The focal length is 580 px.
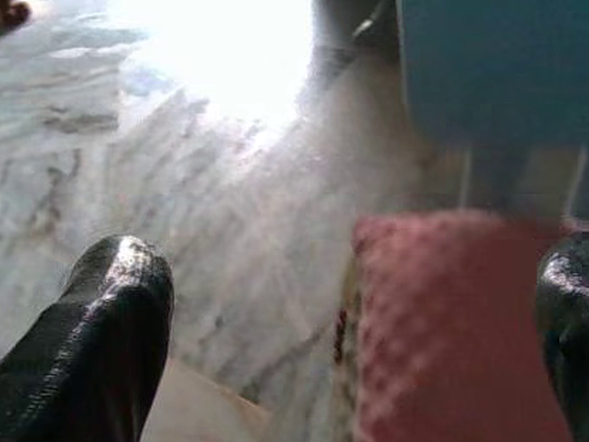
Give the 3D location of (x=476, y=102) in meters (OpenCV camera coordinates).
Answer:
(0.127, -0.082, 0.407)

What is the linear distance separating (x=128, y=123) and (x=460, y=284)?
1.006 metres

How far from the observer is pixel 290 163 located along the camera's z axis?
1.103 metres

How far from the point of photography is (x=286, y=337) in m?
0.850

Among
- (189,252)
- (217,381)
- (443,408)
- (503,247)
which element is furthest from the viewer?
(189,252)

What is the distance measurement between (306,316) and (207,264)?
19.5 cm

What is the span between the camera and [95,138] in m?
1.210

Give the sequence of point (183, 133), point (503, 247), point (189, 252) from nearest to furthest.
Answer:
point (503, 247), point (189, 252), point (183, 133)

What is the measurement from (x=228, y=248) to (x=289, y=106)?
0.393m

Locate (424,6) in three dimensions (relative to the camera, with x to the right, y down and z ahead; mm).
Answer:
(83, -136, 376)

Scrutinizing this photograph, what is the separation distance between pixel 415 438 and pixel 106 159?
97.6 cm

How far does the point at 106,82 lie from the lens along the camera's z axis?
1.349 meters

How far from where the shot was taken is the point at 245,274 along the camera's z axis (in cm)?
93.4

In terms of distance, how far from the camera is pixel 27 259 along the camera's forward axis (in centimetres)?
99.4

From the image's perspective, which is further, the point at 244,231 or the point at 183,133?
the point at 183,133

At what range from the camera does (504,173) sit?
0.442 m

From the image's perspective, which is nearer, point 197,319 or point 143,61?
point 197,319

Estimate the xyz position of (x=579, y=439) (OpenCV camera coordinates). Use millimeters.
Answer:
(41, 31, 79)

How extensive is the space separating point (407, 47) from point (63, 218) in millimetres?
827

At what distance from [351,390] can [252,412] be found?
15.72 inches

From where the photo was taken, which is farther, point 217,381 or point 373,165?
point 373,165

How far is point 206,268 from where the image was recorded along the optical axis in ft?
3.111

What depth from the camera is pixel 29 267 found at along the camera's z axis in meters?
0.983
